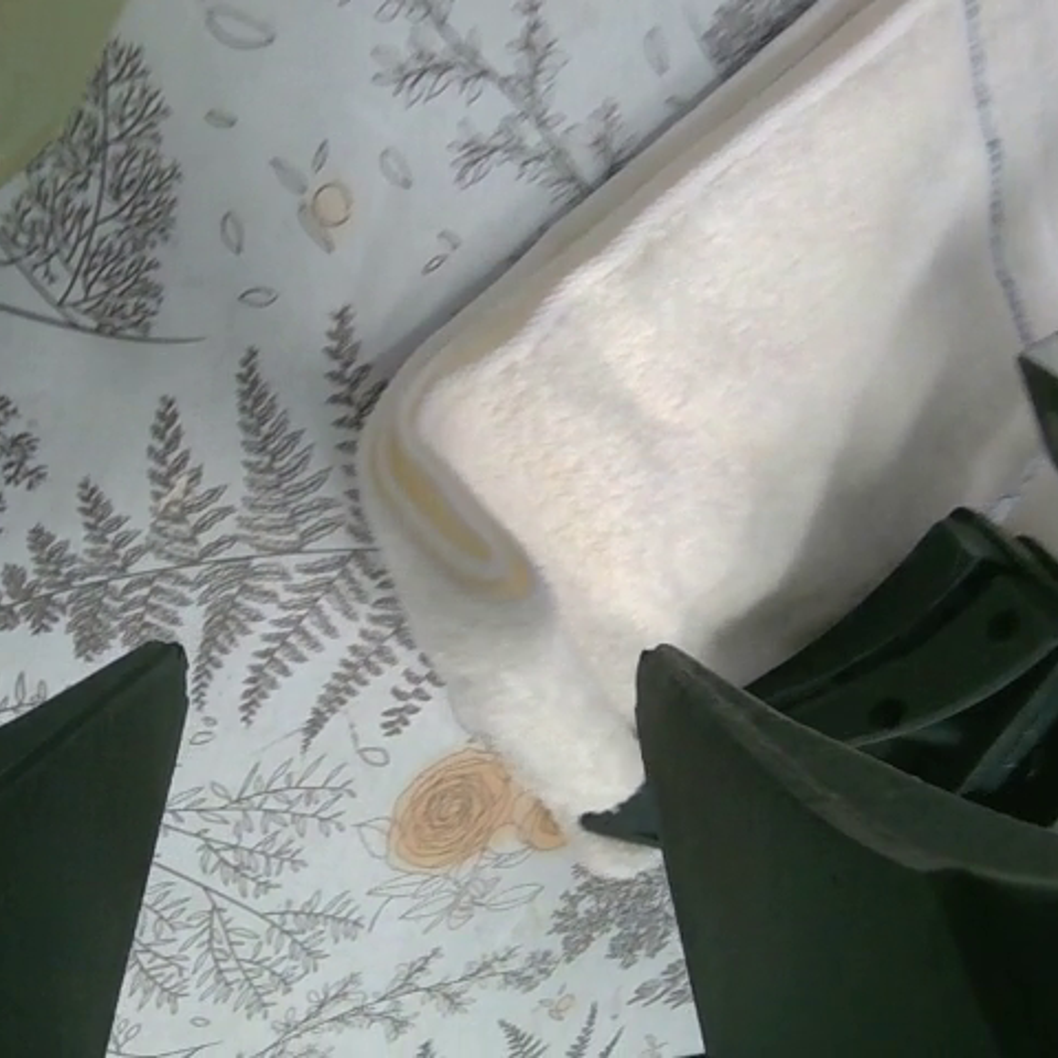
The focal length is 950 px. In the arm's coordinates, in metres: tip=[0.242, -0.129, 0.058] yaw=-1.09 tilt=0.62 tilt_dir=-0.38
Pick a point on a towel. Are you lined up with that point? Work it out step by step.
Towel: at (677, 439)
Spot straight below the gripper: (279, 520)
Offset right in the picture ≈ 0.096 m
Offset up in the picture ≈ 0.004 m
Picture right, in the arm's axes = (cos(yaw), sin(yaw)) = (cos(-1.09), sin(-1.09)) = (0.462, -0.887)
Picture up, in the arm's axes = (-sin(yaw), cos(yaw)) = (0.887, 0.462)
Move = offset right · picture right + offset up · picture up = 0.096 · (0.462, -0.887) + 0.004 · (0.887, 0.462) = (0.048, -0.083) m
New position = tip + move = (0.242, -0.129) + (0.048, -0.083) = (0.290, -0.212) m
Distance to move = √(0.048² + (-0.083)²) = 0.096 m
Lined up (within 0.02 m)? 0.096 ≥ 0.02, so no
